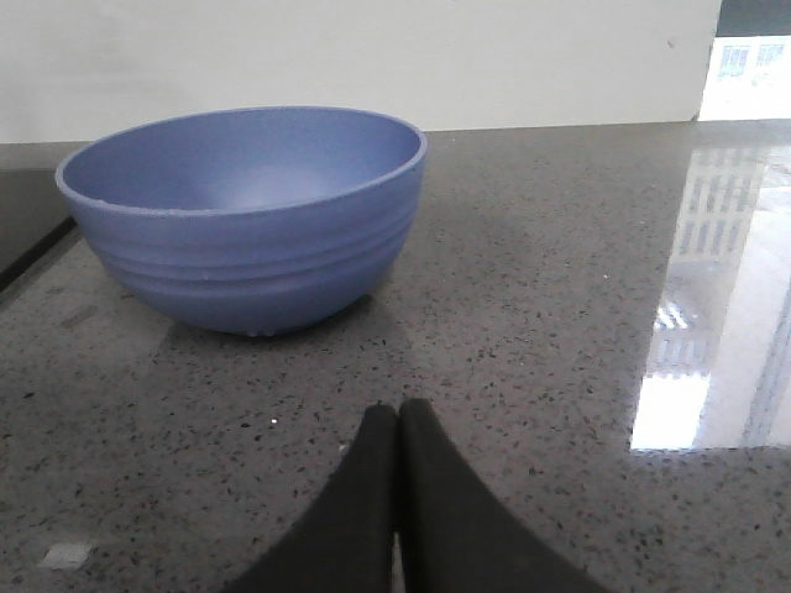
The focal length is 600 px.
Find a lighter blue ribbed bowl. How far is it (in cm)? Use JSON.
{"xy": [249, 216], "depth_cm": 18.1}
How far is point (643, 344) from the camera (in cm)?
25.1
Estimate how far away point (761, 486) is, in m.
0.185
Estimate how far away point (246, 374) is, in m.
0.236
